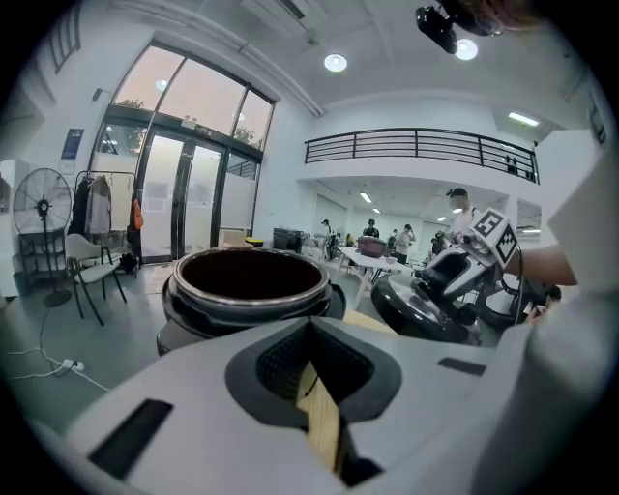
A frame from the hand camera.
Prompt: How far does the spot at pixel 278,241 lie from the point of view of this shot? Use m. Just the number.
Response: 3.33

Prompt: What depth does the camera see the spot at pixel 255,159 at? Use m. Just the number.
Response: 3.25

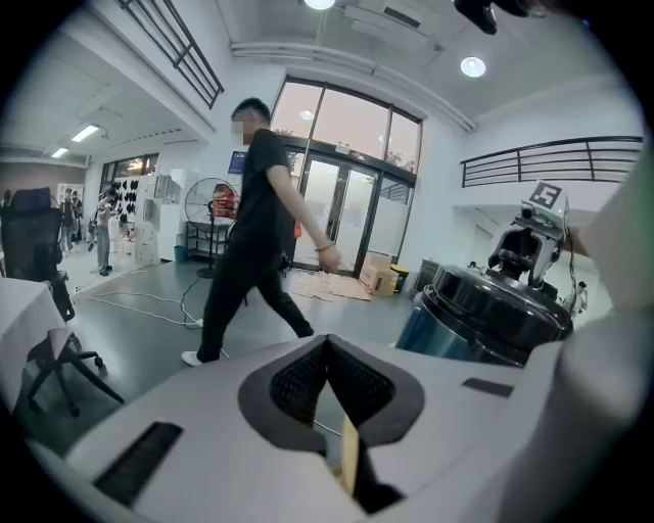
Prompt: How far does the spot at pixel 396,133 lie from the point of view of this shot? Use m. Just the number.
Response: 2.91

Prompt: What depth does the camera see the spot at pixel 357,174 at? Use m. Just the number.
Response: 3.03

